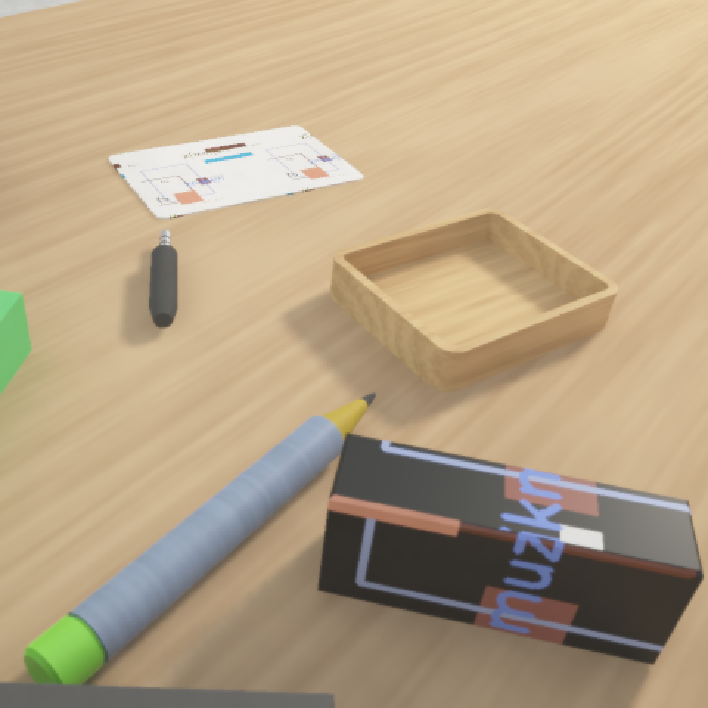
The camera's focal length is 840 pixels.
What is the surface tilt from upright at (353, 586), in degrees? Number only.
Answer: 0
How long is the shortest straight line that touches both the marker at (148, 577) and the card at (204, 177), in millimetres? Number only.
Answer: 114
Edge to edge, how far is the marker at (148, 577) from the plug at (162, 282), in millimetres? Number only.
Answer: 57
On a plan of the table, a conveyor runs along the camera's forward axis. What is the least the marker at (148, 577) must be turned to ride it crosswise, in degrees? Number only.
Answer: 54
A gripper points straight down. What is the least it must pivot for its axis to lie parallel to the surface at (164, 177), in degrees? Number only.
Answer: 90
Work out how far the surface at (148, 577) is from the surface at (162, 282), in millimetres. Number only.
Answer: 107
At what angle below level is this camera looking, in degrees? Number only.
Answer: 37
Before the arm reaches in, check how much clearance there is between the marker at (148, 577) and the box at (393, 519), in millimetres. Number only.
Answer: 10
